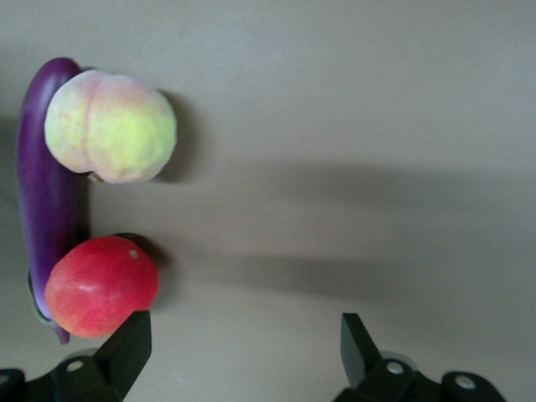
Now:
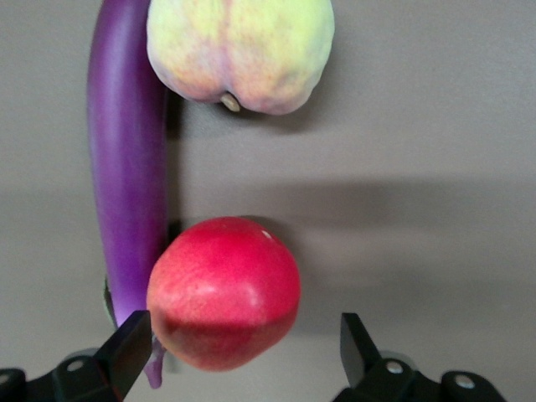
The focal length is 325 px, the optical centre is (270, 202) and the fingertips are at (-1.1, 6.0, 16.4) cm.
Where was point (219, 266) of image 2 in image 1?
[89, 274]
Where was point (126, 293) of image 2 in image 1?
[40, 279]
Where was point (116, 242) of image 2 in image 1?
[34, 247]
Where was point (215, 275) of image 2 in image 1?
[85, 279]
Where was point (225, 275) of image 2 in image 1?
[91, 280]
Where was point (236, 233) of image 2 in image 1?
[107, 252]
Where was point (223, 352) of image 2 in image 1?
[86, 325]
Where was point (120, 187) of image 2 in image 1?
[36, 212]
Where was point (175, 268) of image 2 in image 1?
[62, 271]
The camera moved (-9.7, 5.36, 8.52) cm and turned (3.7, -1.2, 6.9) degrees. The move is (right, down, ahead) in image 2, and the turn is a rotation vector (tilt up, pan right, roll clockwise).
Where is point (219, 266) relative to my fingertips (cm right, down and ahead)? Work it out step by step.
Match in image 1: (89, 274)
Lens distortion: small
With the camera's turn undone = (89, 274) rotated by (-3.7, 1.2, -6.9) degrees = (106, 317)
Shift in x = 106 - 219 = -113 px
Pixels from centre = 106 - 270 = -164 px
Depth = (focal length × move right - pixels from centre × move ahead) / shift = (325 × (-9.7) - (-164) × 8.52) / (-113) = (-3152.5 - (-1397.28)) / (-113) = -1755.22 / (-113) = 15.5 cm
Right of the camera = (x - centre x) × depth / focal length = (219 - 270) × 15.5 / 325 = -2.4 cm
Down from the camera = (y - centre y) × depth / focal length = (266 - 202) × 15.5 / 325 = 3.1 cm
From the fingertips = (right, down, depth) - fingertips = (-2.4, 3.1, 15.5) - (-1.1, 6.0, 16.4) = (-1.3, -2.9, -0.9) cm
Would closing now pinch that exact spot? no
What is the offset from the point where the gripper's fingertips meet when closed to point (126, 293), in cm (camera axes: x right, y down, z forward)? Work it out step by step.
Match in image 1: (40, 279)
Lens distortion: small
With the camera's turn undone = (40, 279) rotated by (-3.7, 1.2, -6.9) degrees = (58, 327)
Shift in x = 58 - 126 = -68 px
Pixels from centre = 58 - 270 = -212 px
Depth = (focal length × move right - pixels from centre × move ahead) / shift = (325 × (-9.7) - (-212) × 8.52) / (-68) = (-3152.5 - (-1806.24)) / (-68) = -1346.26 / (-68) = 19.8 cm
Right of the camera = (x - centre x) × depth / focal length = (126 - 270) × 19.8 / 325 = -8.8 cm
Down from the camera = (y - centre y) × depth / focal length = (293 - 202) × 19.8 / 325 = 5.5 cm
From the fingertips = (right, down, depth) - fingertips = (-8.8, 5.5, 19.8) - (-1.1, 6.0, 16.4) = (-7.7, -0.5, 3.4) cm
Would closing now pinch that exact spot? no
